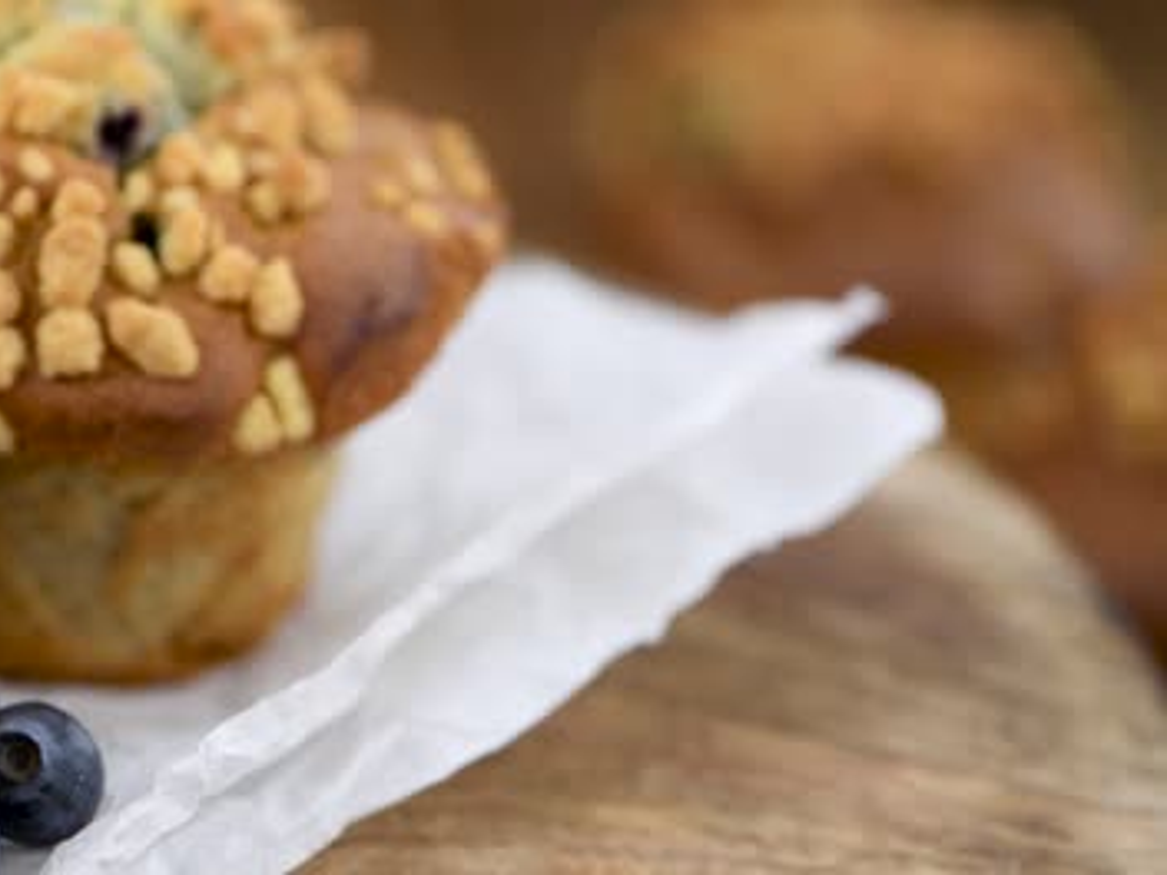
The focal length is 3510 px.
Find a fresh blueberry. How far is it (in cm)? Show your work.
Position in the image: (38, 773)
Edges: (4, 710), (71, 836)
Apparent size = √((71 - 4)² + (836 - 710)²) = 143 px
Actual size ≈ 1.4 cm
Depth = focal length · actual size / apparent size = 3510 · 1.4 / 143 = 34.4 cm
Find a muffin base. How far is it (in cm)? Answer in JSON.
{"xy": [107, 558], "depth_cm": 38.1}
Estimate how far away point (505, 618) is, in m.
0.396
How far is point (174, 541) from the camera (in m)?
0.380
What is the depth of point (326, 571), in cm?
41.4
